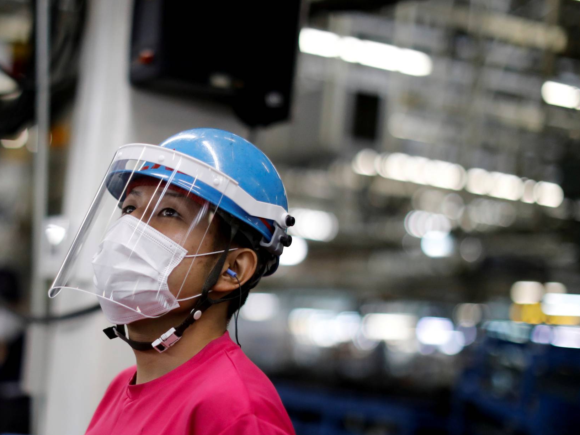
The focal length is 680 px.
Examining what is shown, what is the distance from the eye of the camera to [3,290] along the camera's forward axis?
5081 millimetres

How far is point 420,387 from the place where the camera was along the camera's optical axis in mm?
8508

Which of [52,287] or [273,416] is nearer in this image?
[273,416]

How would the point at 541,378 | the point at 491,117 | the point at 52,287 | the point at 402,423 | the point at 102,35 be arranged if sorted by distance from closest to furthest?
the point at 52,287 → the point at 102,35 → the point at 541,378 → the point at 402,423 → the point at 491,117

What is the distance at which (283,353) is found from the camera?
16555 mm

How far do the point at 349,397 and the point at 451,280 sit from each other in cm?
1238

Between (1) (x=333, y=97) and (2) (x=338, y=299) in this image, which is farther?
(2) (x=338, y=299)

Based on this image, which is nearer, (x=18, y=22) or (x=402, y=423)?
(x=18, y=22)

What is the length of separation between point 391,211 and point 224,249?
15.2 metres

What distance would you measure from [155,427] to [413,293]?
22523 millimetres

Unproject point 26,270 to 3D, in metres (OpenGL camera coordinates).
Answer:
(-2.39, -0.48, -6.05)

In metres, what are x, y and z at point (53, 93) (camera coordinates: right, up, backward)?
(-1.30, 0.69, -3.68)

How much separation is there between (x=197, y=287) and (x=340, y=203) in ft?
50.8

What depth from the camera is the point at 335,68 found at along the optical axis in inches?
342

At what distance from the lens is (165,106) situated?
2803 millimetres

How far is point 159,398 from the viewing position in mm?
1408

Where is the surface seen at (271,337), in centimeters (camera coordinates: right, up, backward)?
(-49, -317, -1795)

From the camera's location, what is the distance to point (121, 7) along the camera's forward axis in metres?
2.79

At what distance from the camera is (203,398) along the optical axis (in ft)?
4.18

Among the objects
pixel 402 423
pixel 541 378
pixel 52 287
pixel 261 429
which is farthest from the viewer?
pixel 402 423

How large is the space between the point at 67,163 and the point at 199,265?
9.30ft

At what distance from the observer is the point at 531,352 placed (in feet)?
19.4

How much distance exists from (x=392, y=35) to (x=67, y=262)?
8.31 m
